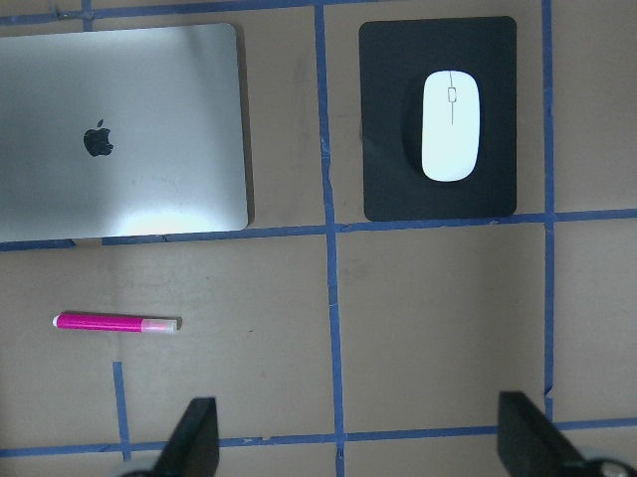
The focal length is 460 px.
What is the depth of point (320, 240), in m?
0.508
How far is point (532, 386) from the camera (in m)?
0.526
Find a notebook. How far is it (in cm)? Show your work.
Position in the image: (122, 134)
Edge pixels: (113, 30), (124, 236)
Size in pixels = sqrt((124 - 113)^2 + (236 - 30)^2) = 206 px
Actual size: about 21.5 cm
Distance = focal length * actual size / size in pixels = 460 * 21.5 / 206 = 48.0 cm
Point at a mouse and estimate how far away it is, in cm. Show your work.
Position in the image: (450, 91)
Edge pixels: (450, 71), (450, 181)
Size in pixels = 181 - 71 = 110 px
Actual size: about 11.2 cm
Distance = focal length * actual size / size in pixels = 460 * 11.2 / 110 = 46.8 cm
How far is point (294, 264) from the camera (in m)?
0.511
